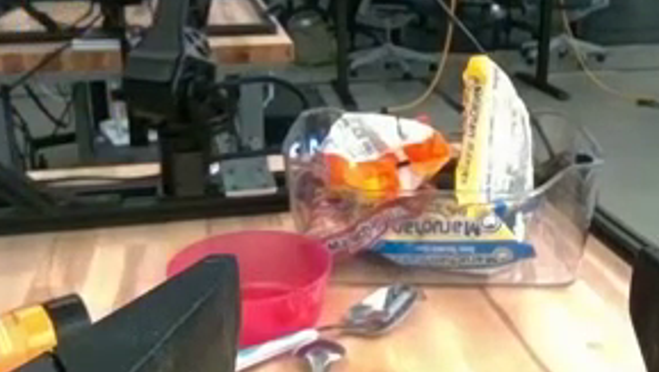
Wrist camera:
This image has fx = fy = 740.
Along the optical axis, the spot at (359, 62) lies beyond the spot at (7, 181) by 442.6 centimeters.
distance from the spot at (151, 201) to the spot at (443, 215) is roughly 30.0 centimeters
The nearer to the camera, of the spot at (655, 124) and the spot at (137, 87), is the spot at (137, 87).
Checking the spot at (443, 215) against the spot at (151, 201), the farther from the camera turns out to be the spot at (151, 201).
